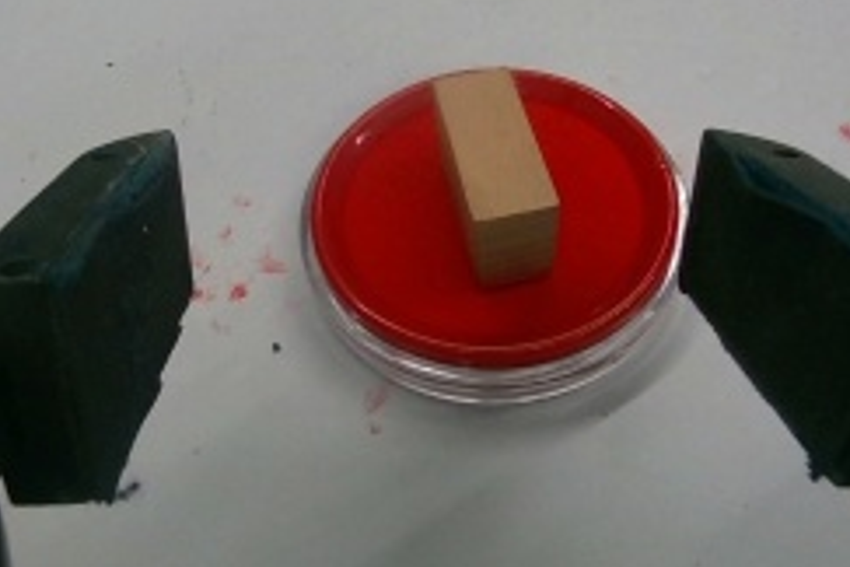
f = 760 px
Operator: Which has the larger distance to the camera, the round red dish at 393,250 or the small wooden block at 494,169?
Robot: round red dish
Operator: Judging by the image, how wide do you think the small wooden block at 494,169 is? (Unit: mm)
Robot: 16
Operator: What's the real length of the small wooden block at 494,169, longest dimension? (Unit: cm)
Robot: 4
